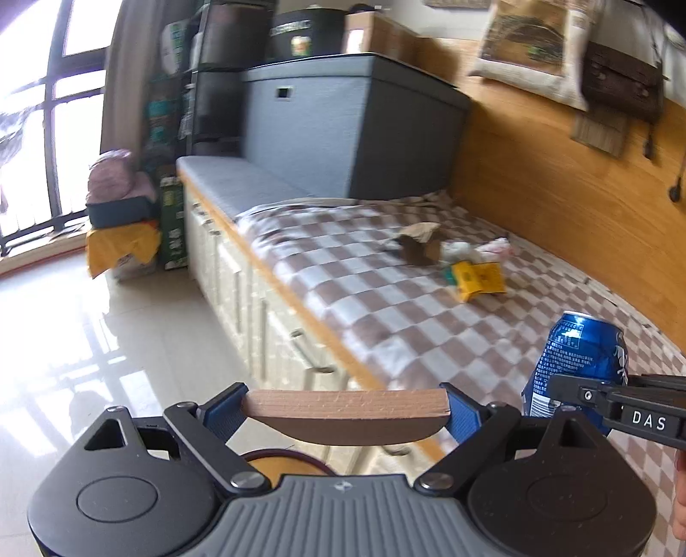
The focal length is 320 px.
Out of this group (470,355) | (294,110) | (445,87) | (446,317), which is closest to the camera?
(470,355)

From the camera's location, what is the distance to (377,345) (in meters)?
0.339

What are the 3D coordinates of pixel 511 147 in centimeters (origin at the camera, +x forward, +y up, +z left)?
(65.0, 42.3, -43.0)

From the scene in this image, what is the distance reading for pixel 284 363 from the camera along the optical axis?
634 millimetres

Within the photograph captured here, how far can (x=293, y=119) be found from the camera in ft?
2.426

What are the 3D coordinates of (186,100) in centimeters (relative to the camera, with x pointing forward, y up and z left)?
(104.2, 93.3, 68.0)

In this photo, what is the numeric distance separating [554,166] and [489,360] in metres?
0.575

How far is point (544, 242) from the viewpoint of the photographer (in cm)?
66.3

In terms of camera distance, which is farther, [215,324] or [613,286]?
[215,324]

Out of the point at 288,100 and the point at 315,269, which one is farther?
the point at 288,100

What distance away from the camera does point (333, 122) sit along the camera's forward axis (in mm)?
626

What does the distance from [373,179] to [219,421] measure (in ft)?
2.177

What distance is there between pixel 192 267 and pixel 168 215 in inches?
10.23

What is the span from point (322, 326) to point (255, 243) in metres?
0.200

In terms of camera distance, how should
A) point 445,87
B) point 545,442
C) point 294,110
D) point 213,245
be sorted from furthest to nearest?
1. point 213,245
2. point 294,110
3. point 445,87
4. point 545,442

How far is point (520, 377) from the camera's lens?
0.330 m

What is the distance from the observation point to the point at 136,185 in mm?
1114

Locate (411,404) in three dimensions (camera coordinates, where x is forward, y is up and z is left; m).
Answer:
(0.123, -0.036, -0.028)

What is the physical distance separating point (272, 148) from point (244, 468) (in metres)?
0.981

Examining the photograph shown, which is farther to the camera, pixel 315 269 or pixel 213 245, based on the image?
pixel 213 245

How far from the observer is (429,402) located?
0.123 metres

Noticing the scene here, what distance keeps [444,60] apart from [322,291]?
2.765 feet

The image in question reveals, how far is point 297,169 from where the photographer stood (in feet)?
2.569
